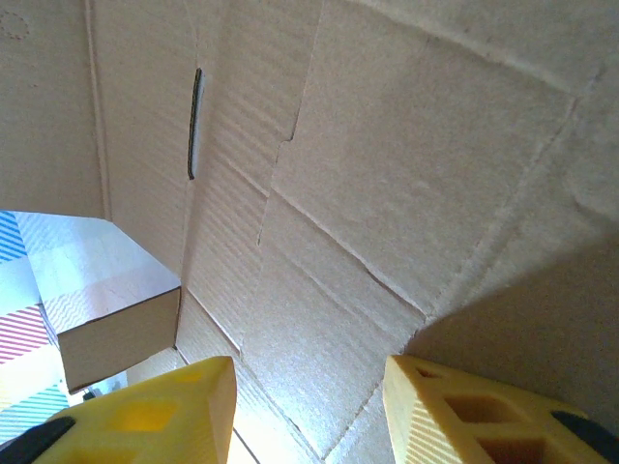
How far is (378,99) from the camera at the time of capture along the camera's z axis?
0.076 metres

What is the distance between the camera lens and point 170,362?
21.7 cm

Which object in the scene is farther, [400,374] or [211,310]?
[211,310]

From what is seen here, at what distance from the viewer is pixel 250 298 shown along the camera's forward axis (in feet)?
0.439

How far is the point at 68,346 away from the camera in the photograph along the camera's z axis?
15.6cm

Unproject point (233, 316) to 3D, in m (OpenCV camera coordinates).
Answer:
(-0.028, 0.032, 0.147)

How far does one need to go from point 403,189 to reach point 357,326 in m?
0.040

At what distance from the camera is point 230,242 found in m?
0.132

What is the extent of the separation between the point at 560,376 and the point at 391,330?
35mm

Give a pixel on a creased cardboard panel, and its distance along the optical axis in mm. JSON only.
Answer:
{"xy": [367, 193], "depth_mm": 86}

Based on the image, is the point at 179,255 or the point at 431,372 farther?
the point at 179,255

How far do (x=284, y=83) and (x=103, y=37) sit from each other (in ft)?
0.362

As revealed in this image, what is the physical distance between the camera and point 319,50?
83 millimetres

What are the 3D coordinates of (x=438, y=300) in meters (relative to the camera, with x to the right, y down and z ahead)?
(0.028, 0.014, 0.080)

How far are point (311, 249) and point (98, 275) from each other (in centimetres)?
23.3

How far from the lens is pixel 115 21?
0.475 ft

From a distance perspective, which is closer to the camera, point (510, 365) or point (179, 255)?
point (510, 365)

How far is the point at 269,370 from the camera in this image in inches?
5.49
